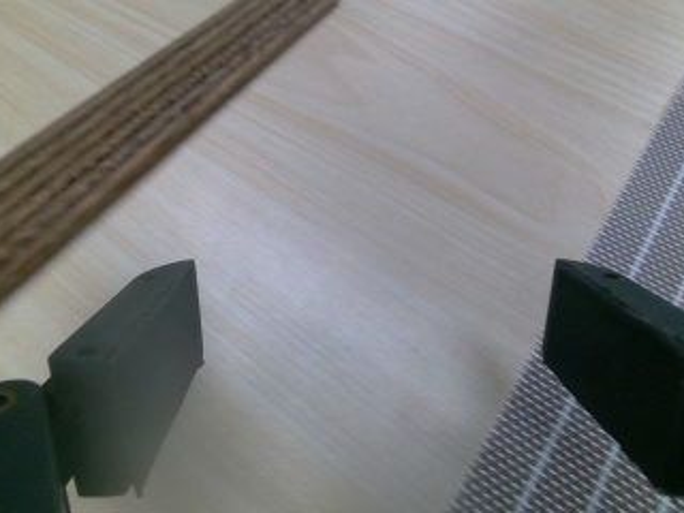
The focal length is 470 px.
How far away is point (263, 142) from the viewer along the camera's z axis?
0.500 ft

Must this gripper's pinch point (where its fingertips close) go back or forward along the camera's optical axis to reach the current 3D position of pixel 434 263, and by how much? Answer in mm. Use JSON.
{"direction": "forward", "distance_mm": 20}

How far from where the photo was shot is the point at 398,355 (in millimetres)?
120

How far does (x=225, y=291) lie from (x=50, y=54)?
0.124m

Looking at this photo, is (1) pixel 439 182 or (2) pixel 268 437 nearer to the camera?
(2) pixel 268 437

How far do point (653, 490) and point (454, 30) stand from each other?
0.529ft

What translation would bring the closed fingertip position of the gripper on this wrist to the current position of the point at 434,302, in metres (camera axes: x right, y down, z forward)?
(0.019, 0.006, 0.014)

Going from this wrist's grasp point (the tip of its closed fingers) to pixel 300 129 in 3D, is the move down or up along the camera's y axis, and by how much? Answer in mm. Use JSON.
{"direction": "up", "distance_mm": 49}

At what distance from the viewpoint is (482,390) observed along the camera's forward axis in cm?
11.6

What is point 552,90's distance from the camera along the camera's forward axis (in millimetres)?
165

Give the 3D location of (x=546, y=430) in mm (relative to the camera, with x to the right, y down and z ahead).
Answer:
(48, 41, 111)

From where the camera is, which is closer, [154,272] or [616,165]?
[154,272]

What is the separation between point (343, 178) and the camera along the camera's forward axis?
0.146m

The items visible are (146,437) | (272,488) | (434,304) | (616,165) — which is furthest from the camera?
(616,165)

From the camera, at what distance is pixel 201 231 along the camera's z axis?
136 millimetres

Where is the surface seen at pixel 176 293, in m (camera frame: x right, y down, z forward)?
(-0.030, 0.007, 0.083)

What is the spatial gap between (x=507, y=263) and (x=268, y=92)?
9.9 cm

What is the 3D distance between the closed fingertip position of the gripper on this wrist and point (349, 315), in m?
0.016

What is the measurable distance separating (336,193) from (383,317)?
0.139 feet

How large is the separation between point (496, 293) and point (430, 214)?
3.0cm

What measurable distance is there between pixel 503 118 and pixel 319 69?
6.7 cm

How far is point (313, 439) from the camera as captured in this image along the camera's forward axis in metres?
0.110

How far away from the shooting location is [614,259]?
133mm

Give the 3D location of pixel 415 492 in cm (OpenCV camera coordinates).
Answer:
(1.7, 5.4, 10.5)

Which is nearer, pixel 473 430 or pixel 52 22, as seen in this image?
pixel 473 430

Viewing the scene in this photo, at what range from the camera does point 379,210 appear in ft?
0.461

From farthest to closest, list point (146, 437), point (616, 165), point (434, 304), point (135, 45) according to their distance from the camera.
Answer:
point (135, 45)
point (616, 165)
point (434, 304)
point (146, 437)
